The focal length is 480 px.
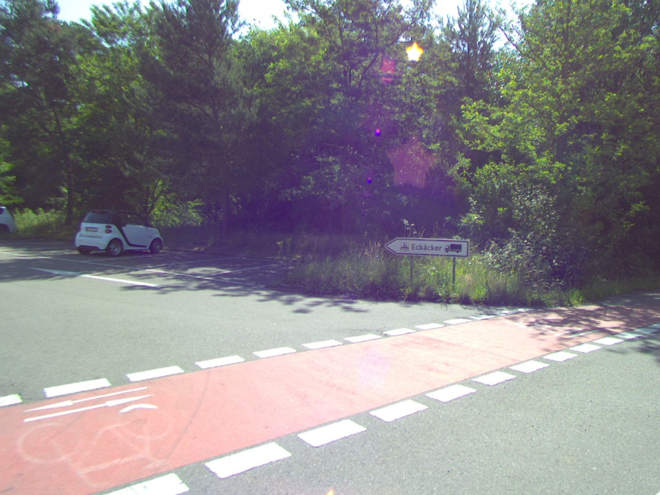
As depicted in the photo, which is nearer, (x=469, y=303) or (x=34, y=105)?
(x=469, y=303)

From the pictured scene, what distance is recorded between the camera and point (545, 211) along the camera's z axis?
14169 mm

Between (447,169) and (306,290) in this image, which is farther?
(447,169)

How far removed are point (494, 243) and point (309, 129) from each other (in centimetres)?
905

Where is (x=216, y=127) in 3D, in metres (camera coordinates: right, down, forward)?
(-4.56, -4.67, 19.50)

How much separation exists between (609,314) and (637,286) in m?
5.71

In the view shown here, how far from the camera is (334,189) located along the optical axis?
63.9ft

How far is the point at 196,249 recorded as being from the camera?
63.6ft

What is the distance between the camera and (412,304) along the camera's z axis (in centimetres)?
947

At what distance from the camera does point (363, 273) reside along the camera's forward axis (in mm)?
11070

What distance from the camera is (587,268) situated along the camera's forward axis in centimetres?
1389

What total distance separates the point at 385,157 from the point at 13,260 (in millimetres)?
12219

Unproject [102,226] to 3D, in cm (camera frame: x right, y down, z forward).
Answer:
(-762, -69, 1657)

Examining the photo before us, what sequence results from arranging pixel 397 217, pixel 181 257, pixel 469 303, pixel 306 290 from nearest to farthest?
1. pixel 469 303
2. pixel 306 290
3. pixel 181 257
4. pixel 397 217

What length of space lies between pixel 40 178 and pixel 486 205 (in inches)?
864

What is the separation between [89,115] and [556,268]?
24652 millimetres

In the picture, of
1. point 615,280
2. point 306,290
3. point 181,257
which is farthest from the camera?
point 181,257

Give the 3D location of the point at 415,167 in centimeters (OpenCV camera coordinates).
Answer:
(382, -343, 2091)

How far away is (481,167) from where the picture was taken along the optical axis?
18801 millimetres

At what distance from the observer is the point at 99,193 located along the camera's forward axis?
27.6 m

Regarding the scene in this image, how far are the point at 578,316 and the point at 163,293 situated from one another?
8056 mm

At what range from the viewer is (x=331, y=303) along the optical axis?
937 centimetres

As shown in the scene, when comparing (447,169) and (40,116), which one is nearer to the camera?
(447,169)
